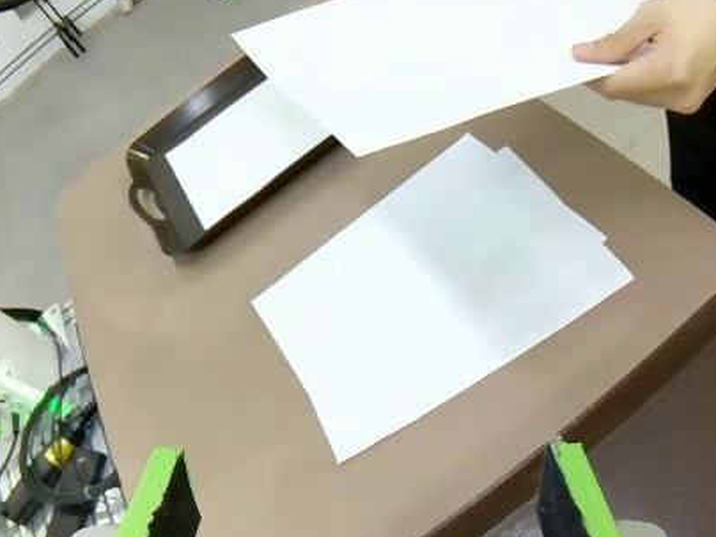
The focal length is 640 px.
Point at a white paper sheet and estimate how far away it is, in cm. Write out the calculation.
Location: (463, 268)
Edges: (298, 375), (557, 202)
Size in pixels = sqrt((557 - 298)^2 + (375 - 202)^2) = 311 px
True size ≈ 29.5 cm
Depth = focal length * true size / size in pixels = 640 * 29.5 / 311 = 60.7 cm
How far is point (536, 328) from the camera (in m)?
0.524
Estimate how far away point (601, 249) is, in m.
0.540
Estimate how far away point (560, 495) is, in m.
0.117
